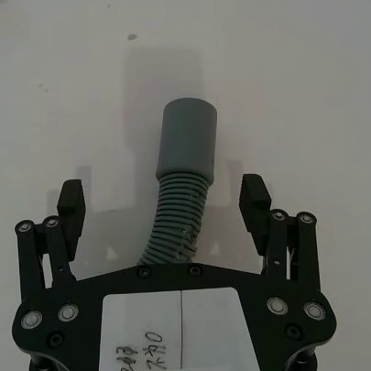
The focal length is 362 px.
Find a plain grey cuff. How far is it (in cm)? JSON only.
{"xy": [188, 141], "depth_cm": 15.1}
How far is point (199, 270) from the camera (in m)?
0.10
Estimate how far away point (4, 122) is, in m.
0.19
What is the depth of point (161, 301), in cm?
9.1
